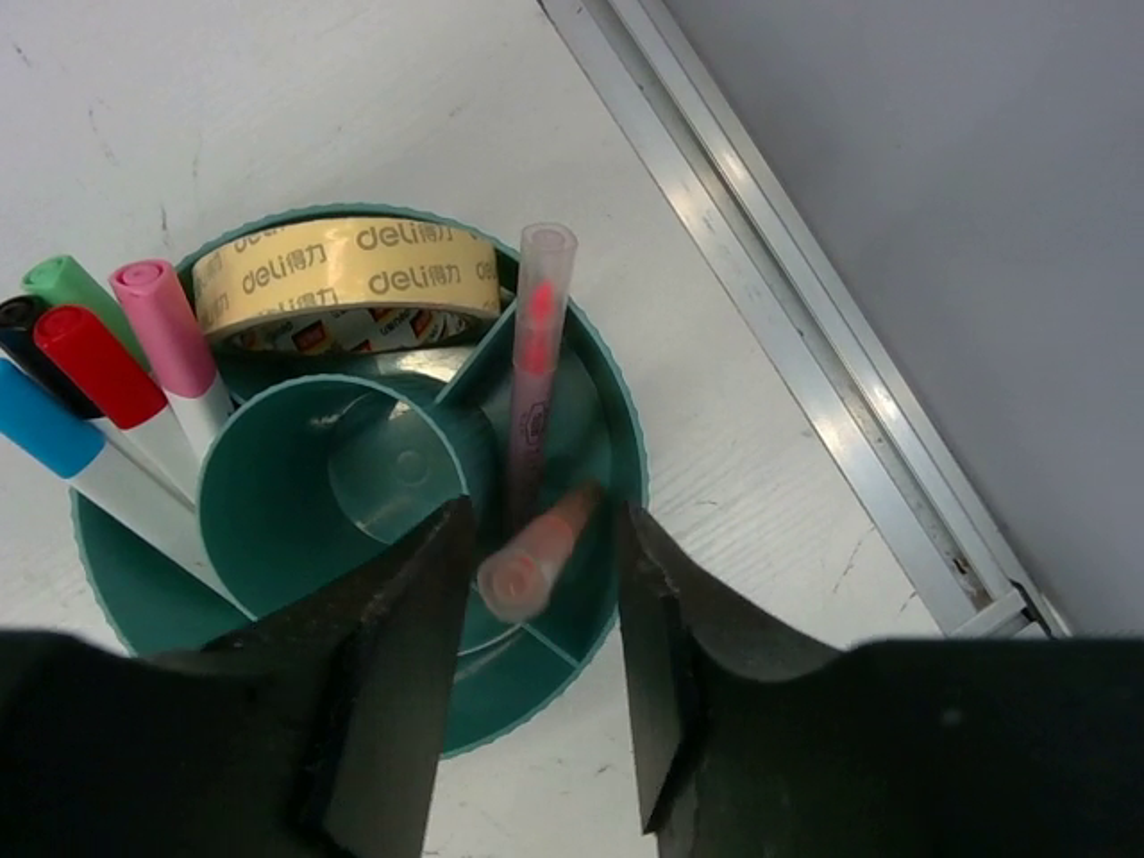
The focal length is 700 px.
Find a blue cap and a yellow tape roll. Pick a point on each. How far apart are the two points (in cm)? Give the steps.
Blue cap: pixel (38, 424), depth ~ 15.5 cm
Yellow tape roll: pixel (351, 285), depth ~ 14.5 cm
Difference in the image plane ~ 7.9 cm
Depth difference = 15.5 - 14.5 = 1.0 cm
Distance = sqrt(difference in the image plane**2 + depth difference**2) = sqrt(7.9**2 + 1.0**2) = 8.0 cm
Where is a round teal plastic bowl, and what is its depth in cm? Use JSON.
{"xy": [513, 669], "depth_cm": 20.6}
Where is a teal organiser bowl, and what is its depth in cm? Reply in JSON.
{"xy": [156, 603], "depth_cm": 19.6}
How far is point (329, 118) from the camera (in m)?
0.264
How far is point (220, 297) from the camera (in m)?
0.157
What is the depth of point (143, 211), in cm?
26.4
